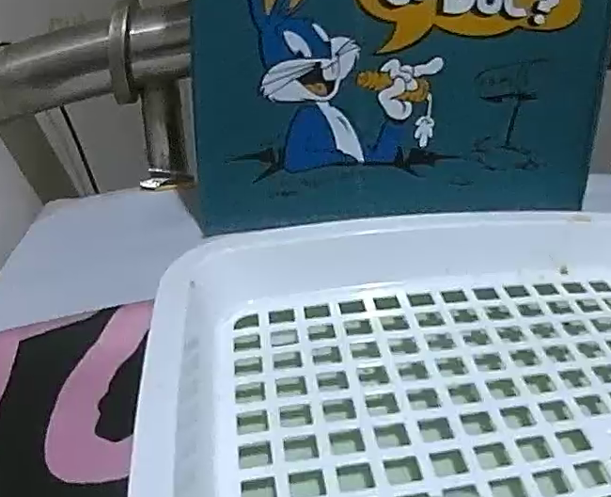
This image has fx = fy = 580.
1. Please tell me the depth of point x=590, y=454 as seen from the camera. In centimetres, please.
16.8
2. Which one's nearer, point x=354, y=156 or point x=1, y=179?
point x=354, y=156
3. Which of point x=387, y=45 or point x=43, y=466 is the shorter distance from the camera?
point x=43, y=466
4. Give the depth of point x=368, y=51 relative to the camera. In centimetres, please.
33.8
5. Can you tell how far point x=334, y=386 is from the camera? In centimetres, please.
20.9
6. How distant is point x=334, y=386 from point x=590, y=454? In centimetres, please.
9.6
